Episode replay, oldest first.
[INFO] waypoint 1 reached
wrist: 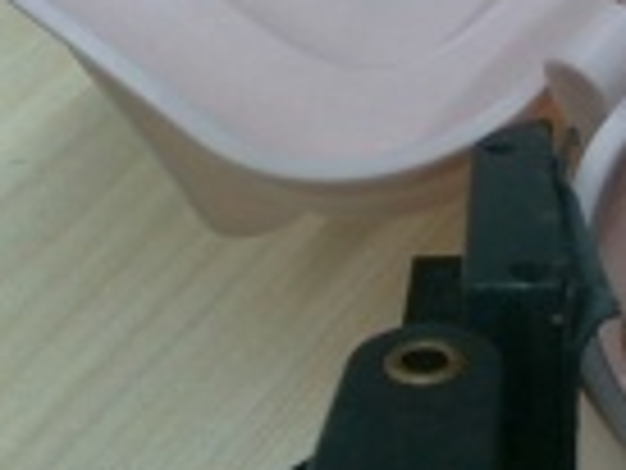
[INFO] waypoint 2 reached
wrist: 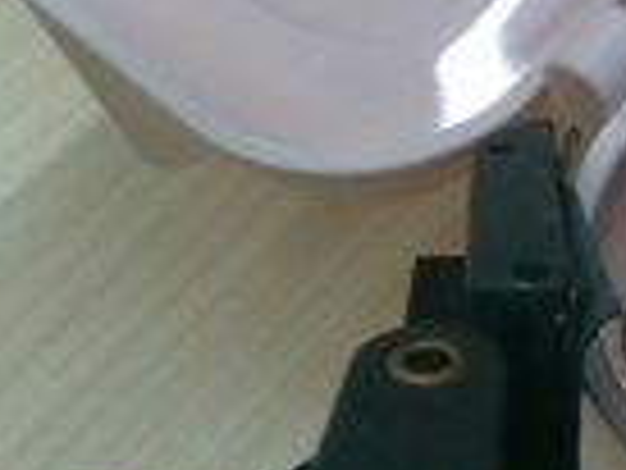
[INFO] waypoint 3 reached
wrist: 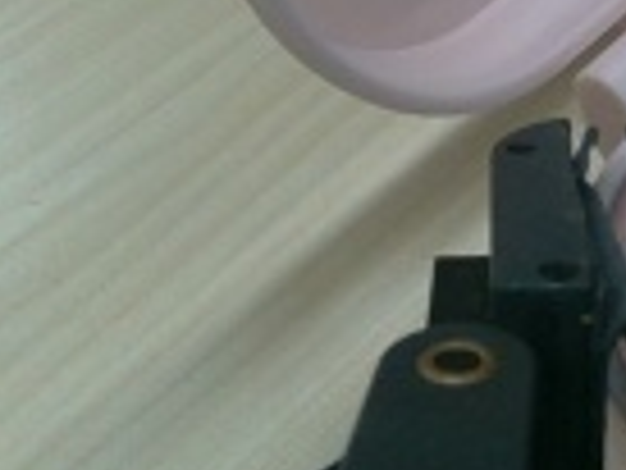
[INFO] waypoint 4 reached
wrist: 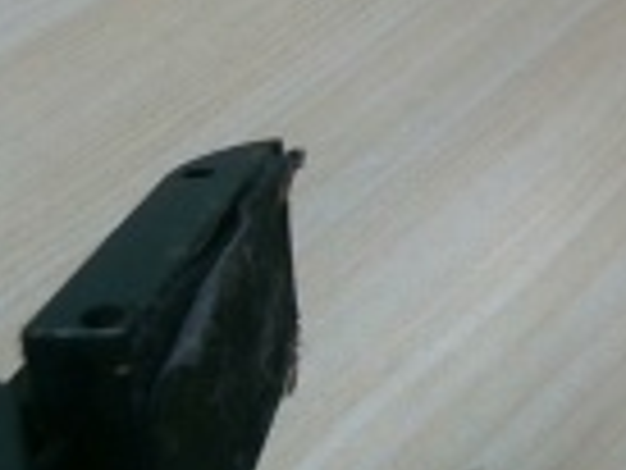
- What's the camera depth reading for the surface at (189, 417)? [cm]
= 7.9
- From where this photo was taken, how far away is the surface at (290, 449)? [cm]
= 17.1
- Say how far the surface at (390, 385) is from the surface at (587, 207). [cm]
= 5.2
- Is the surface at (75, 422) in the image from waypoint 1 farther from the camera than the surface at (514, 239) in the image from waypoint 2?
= Yep
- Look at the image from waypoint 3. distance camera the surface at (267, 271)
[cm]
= 25.0
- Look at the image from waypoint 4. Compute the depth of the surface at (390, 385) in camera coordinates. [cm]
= 17.5
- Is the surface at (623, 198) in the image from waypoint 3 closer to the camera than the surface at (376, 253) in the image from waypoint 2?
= Yep
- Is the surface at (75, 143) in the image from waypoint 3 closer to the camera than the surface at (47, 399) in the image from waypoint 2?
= Nope
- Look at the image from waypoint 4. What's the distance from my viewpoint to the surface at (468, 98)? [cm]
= 20.7
